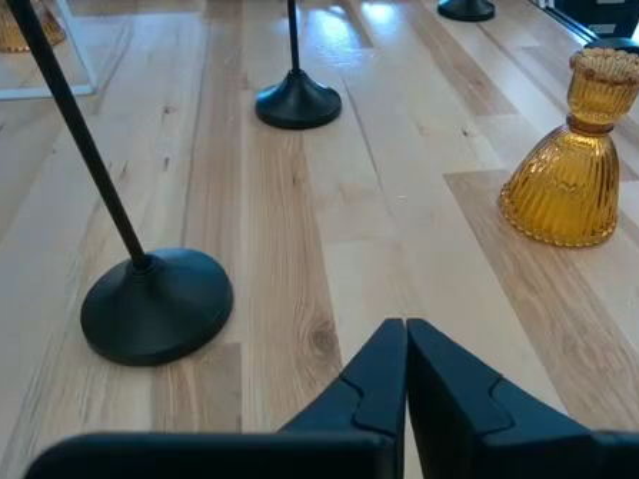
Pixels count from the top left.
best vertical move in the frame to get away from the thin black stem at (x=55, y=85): down
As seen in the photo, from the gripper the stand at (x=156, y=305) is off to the left.
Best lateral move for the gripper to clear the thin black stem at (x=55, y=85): right.
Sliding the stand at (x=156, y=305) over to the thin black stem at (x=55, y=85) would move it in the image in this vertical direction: up.
